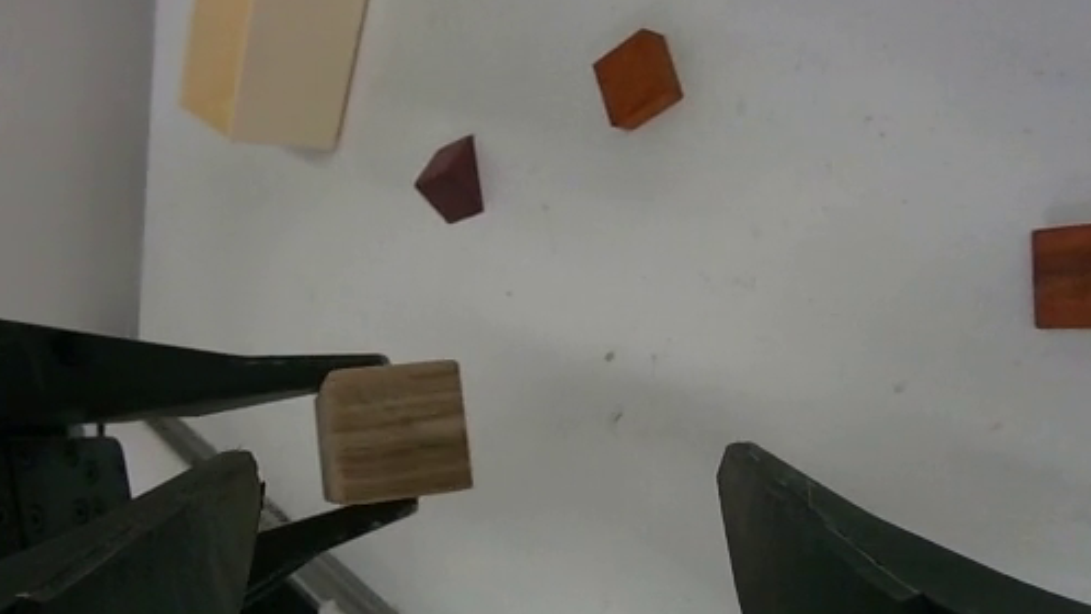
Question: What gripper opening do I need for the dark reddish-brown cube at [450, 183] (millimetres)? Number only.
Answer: 32

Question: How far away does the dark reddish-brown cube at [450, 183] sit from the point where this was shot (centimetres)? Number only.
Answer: 44

